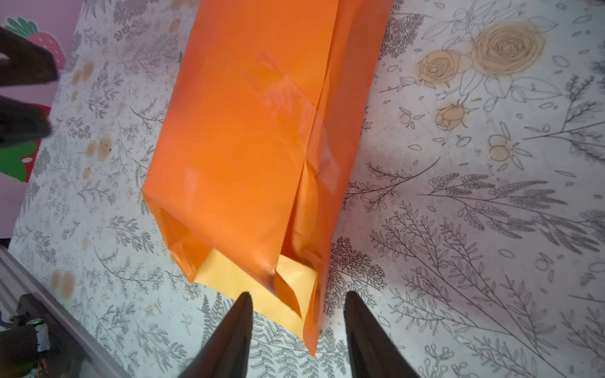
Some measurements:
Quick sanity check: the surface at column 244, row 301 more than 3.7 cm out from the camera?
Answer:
yes
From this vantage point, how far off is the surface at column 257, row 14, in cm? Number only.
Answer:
13.6
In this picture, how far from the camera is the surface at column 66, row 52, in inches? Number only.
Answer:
19.3
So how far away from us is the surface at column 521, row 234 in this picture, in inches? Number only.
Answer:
5.3
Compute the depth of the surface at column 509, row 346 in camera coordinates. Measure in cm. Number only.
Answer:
12.9
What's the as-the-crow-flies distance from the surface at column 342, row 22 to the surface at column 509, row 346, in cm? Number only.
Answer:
20.5
